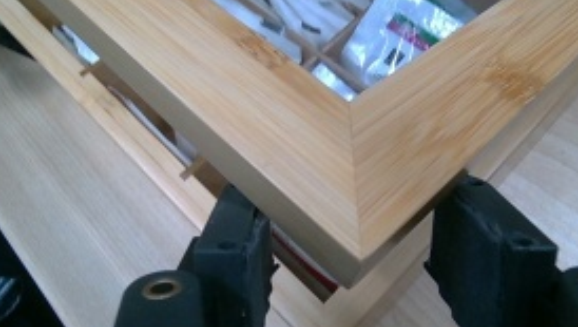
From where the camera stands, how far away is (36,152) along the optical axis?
27.1 centimetres

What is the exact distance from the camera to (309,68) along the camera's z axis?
0.181m

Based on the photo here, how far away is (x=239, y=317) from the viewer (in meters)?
0.074

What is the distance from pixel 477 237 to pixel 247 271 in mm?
39

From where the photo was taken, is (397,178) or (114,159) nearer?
(397,178)

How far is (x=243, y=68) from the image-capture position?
94 mm

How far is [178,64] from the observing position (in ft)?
0.310

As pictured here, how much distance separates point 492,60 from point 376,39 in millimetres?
90

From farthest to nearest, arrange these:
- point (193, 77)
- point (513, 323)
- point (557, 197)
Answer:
point (557, 197) → point (193, 77) → point (513, 323)

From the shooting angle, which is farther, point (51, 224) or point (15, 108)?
point (15, 108)

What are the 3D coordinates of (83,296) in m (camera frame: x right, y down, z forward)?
(-0.101, 0.066, 0.230)

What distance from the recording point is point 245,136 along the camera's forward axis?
0.086 metres

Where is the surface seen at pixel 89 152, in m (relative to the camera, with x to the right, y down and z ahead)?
(-0.113, -0.006, 0.266)

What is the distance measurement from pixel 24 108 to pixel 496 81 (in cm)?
28.0

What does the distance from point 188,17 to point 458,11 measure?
0.140m

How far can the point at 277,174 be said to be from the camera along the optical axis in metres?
0.082

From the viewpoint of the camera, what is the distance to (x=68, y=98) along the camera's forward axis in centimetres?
28.5

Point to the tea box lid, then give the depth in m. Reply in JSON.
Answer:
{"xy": [363, 146], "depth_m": 0.085}
